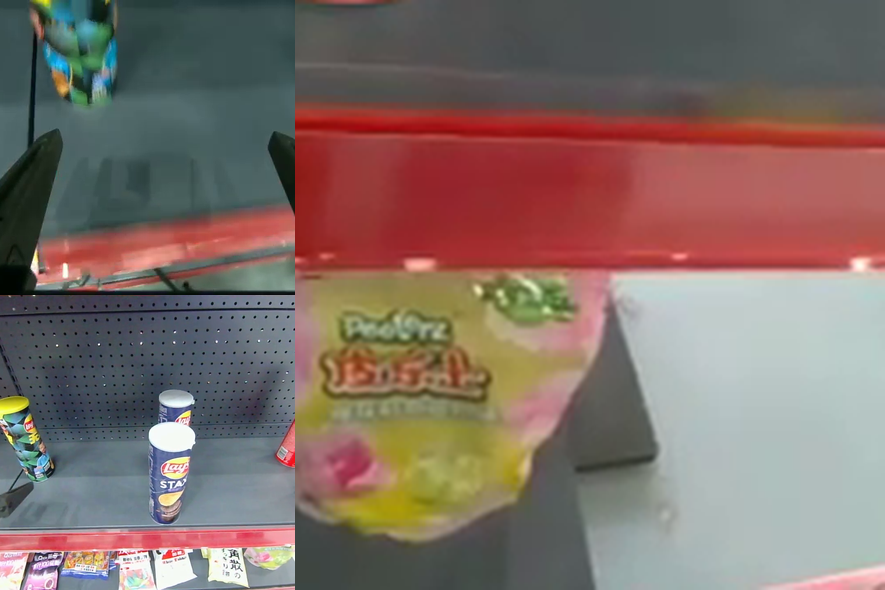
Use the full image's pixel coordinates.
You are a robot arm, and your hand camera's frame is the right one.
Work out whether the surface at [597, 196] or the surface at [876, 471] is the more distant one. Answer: The surface at [876, 471].
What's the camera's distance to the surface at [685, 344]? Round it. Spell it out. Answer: One hundred forty centimetres.
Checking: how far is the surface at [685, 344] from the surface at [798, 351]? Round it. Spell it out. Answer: Fifteen centimetres.
